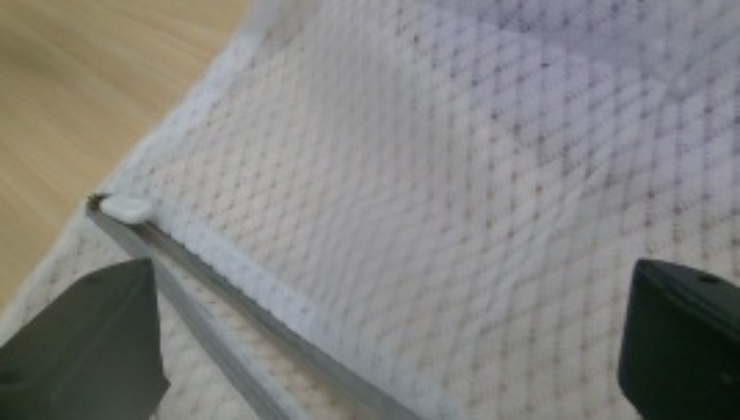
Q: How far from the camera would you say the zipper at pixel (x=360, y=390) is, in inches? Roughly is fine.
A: It's 6 inches away.
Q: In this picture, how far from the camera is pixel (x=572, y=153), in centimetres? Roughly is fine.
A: 16 centimetres.
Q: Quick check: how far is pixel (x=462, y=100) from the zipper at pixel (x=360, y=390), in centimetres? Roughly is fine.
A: It's about 9 centimetres.
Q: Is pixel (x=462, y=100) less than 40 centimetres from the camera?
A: yes
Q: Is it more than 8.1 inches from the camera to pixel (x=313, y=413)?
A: no
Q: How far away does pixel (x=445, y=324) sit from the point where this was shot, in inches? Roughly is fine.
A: Roughly 6 inches from the viewpoint.
